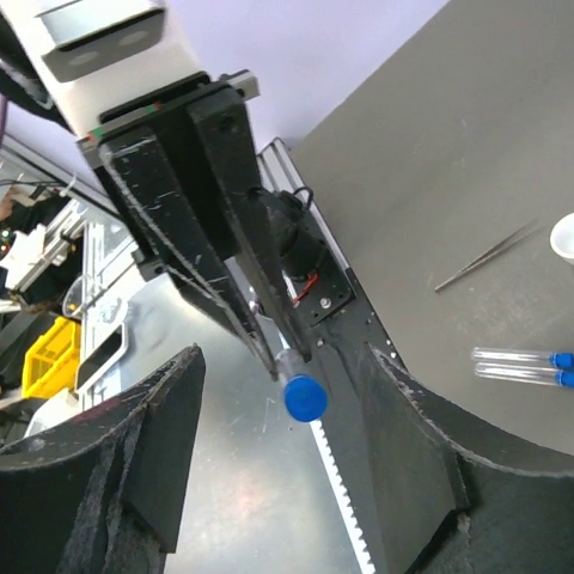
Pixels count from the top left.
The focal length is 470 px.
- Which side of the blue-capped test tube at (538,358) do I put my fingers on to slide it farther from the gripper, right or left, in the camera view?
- left
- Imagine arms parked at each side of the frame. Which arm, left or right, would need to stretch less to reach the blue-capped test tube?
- right
